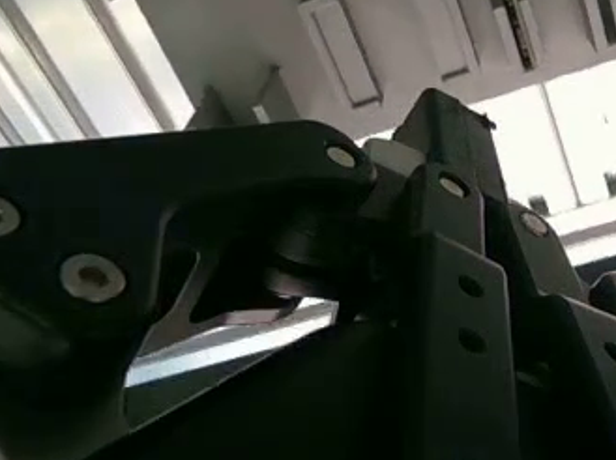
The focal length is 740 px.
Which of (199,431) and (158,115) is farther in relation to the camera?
(158,115)

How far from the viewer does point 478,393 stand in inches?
3.10

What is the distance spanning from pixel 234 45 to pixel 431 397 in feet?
0.930

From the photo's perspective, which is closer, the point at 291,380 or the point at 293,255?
the point at 291,380

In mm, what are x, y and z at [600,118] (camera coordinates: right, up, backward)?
(141, 53, -342)

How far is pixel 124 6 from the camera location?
1.122 ft

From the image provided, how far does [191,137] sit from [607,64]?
0.276 metres

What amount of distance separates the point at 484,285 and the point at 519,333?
0.67 inches

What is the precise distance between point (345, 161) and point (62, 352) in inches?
2.22

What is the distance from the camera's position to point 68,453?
0.075 metres

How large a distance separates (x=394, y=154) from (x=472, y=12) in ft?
0.652

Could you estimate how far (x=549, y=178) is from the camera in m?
0.364

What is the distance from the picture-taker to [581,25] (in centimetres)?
30.7

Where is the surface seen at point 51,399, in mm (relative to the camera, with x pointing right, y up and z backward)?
(-25, -17, -78)

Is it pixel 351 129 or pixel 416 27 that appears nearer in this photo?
pixel 416 27

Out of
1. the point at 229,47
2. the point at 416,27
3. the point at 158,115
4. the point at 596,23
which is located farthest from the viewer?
the point at 158,115

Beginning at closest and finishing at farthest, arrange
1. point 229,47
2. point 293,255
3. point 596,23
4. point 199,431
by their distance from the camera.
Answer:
1. point 199,431
2. point 293,255
3. point 596,23
4. point 229,47

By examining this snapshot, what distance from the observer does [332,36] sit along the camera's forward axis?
1.045ft

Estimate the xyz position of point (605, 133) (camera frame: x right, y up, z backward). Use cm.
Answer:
(14.5, 4.7, -34.6)

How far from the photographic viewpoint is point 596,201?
36.8 centimetres

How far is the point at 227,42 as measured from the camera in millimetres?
337

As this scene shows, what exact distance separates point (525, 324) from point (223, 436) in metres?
0.054

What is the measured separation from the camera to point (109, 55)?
0.357m
